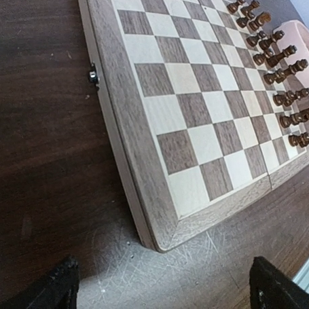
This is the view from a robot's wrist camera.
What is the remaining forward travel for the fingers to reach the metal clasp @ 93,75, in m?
0.119 metres
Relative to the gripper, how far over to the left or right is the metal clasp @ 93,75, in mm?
Left 59 millimetres
